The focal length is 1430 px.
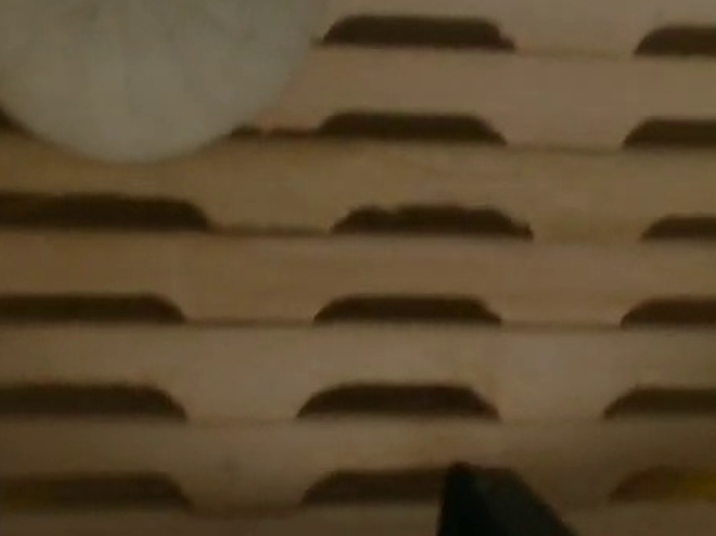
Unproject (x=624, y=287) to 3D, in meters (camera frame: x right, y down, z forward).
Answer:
(0.041, 0.003, 0.233)

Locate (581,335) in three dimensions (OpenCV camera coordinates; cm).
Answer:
(3.5, 1.0, 23.2)

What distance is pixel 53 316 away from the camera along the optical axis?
209 mm

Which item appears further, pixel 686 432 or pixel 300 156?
pixel 686 432

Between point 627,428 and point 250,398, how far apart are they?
6.1 cm

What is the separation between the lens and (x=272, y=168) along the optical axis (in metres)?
0.217

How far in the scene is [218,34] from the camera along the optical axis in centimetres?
21.2

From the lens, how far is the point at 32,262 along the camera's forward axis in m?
0.207

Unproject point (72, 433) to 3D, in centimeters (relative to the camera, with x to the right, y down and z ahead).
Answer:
(-4.3, 2.5, 21.2)

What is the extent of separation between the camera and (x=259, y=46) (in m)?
0.214

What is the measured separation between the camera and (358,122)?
0.728ft

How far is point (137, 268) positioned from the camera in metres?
0.212

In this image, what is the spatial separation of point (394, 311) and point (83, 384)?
0.050 metres

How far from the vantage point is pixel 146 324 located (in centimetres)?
21.3

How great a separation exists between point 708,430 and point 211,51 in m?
0.100

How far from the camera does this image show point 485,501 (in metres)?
0.110

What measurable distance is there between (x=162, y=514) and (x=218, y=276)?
3.7cm

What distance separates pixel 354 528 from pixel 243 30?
79 millimetres
